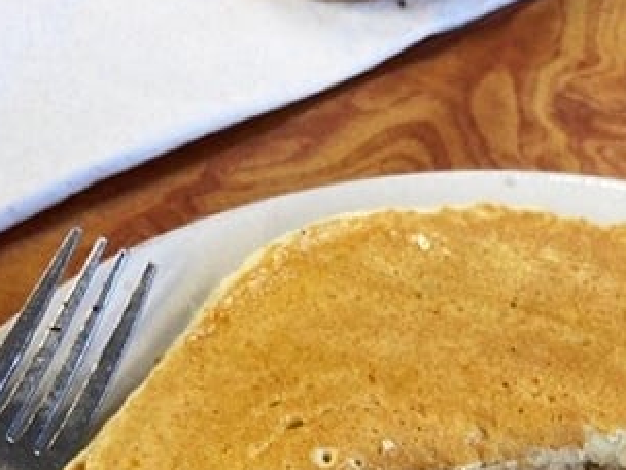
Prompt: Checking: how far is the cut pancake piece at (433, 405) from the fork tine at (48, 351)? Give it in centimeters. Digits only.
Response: 8.5

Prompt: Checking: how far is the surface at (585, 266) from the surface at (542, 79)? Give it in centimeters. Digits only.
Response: 11.2

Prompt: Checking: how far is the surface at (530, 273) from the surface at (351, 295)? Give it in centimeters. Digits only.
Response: 3.8

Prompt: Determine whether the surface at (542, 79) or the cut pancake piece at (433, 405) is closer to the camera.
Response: cut pancake piece at (433, 405)

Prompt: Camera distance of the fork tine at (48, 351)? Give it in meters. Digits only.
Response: 0.458

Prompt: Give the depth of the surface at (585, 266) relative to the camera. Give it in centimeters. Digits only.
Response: 45.7

